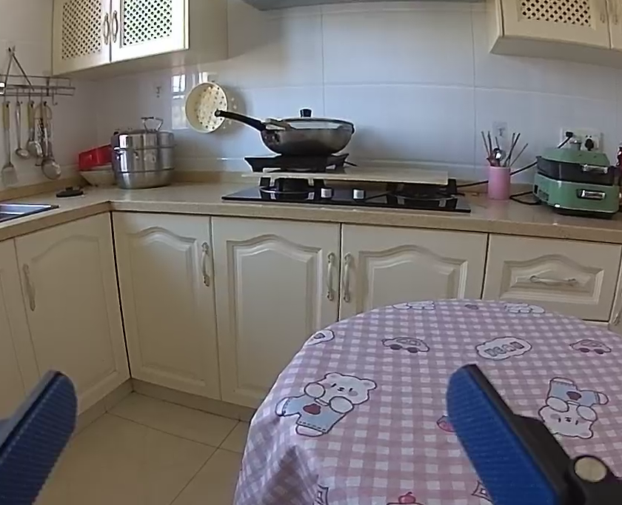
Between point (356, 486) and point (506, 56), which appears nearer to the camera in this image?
point (356, 486)

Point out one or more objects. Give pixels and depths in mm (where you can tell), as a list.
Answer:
- L-shaped counter [145,198]: 1518 mm
- round table [440,416]

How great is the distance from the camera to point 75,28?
1.681 m

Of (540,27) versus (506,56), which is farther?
(506,56)

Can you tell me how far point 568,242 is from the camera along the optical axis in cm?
110.7

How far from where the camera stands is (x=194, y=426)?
1540mm

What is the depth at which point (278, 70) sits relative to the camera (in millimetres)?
1807

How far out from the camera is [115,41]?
1.644 m

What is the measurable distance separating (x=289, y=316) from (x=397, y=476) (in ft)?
3.395

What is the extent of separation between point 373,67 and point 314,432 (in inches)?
61.66

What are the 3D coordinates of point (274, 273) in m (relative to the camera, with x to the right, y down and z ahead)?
(-0.111, 0.064, 1.385)

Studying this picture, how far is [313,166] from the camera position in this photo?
57.56 inches

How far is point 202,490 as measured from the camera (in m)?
1.225

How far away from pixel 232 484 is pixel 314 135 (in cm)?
115.2

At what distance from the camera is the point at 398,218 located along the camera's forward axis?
1.233m

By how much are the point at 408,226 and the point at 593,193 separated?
587 millimetres

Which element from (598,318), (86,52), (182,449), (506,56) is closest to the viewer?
(598,318)

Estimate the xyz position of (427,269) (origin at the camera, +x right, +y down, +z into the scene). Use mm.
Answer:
(326, 47, 1246)
